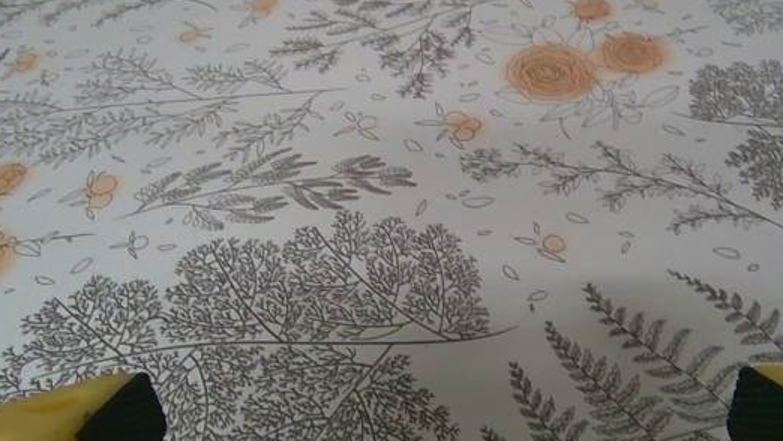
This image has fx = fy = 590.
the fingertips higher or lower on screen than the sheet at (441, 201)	lower
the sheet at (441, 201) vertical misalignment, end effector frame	down: 0.03 meters
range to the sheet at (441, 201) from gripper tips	0.13 meters
